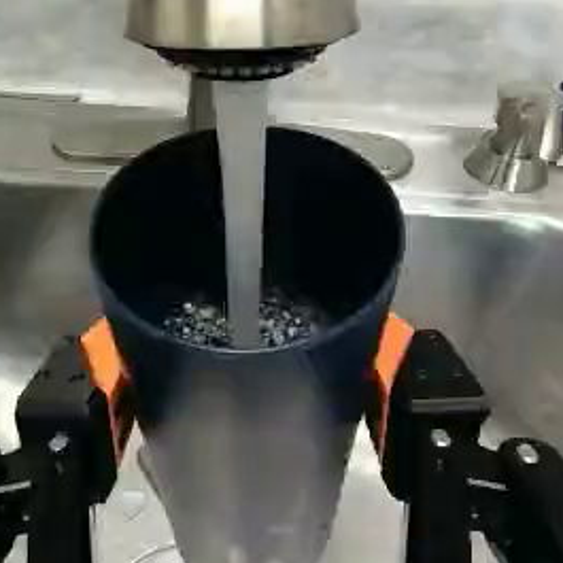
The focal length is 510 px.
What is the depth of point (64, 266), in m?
0.39
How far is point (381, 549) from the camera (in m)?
0.36
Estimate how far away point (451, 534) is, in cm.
10.1
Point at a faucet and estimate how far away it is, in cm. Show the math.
Pixel: (510, 158)
Endpoints: (497, 188), (547, 85)
Apparent size = sqrt((547 - 497)**2 + (188 - 85)**2) = 114 px
Real size ~ 6.9 cm
Depth = focal length * real size / apparent size = 510 * 6.9 / 114 = 30.9 cm
